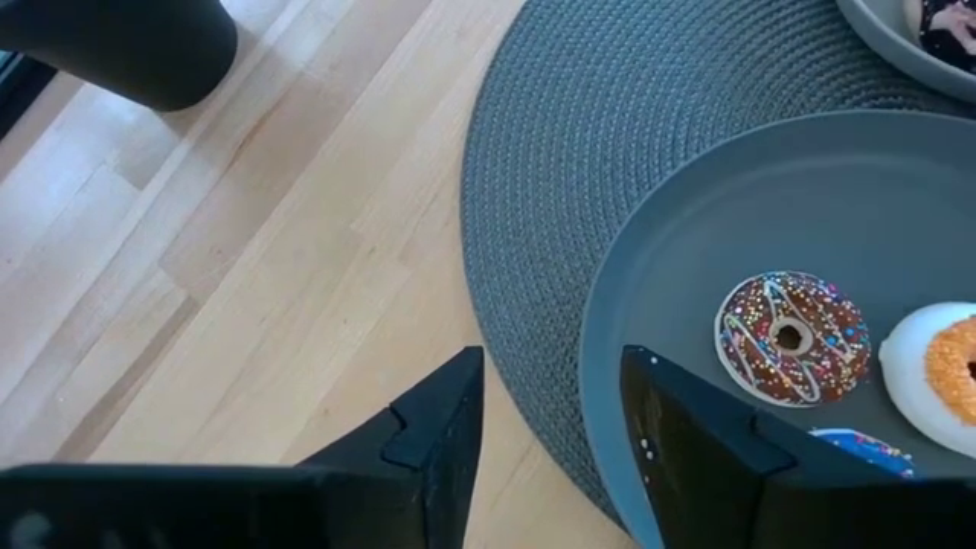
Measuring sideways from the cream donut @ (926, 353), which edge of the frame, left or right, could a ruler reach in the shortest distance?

Right

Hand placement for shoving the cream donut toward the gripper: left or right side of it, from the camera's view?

Right

